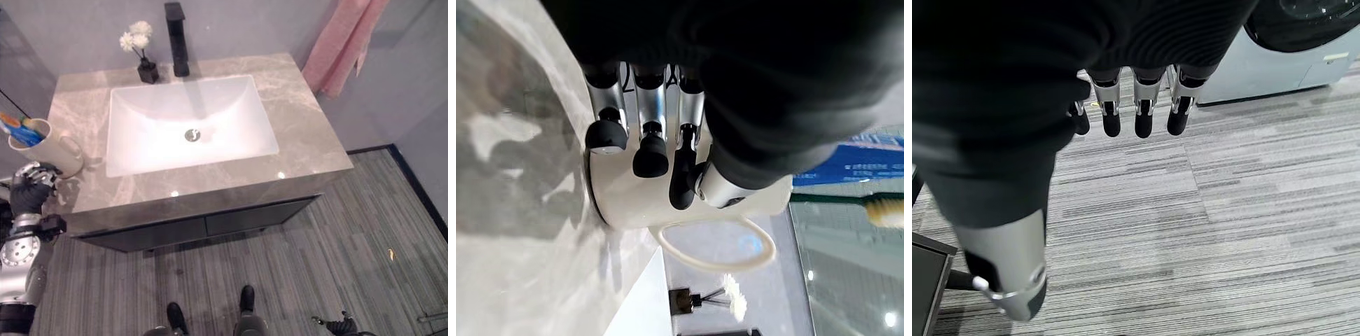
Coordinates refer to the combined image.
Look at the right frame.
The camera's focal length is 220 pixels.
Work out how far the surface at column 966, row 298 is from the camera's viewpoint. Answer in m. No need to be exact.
0.58m.
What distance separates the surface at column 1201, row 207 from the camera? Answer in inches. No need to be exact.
25in.
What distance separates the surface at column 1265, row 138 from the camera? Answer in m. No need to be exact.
0.74m.
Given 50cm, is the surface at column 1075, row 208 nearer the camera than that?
No.
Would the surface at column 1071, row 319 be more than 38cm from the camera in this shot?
Yes.
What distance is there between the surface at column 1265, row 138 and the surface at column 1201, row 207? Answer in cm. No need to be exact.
35cm.
